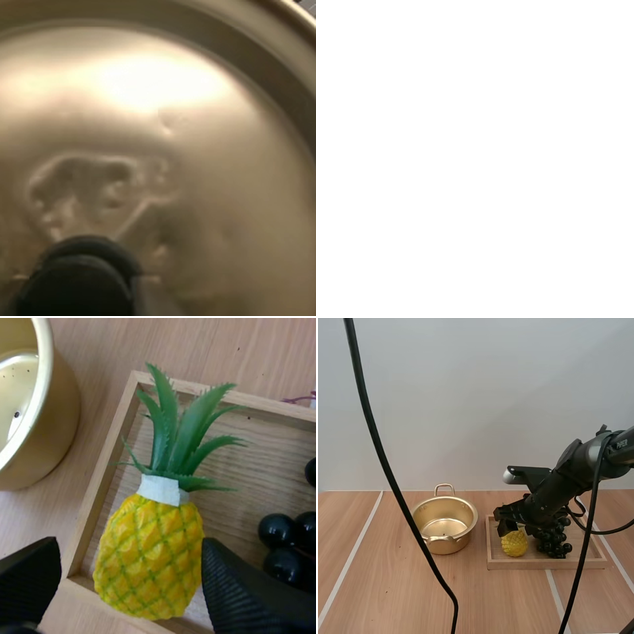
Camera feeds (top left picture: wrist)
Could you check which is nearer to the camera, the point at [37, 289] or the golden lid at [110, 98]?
Closer: the point at [37, 289]
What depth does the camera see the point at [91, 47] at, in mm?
Maybe 149 mm.
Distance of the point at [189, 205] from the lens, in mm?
It's 147 mm away.
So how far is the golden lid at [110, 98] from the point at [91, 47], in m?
Estimated: 0.015 m.
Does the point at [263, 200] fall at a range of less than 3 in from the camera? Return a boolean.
False
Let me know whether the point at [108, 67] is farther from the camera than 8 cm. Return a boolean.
True
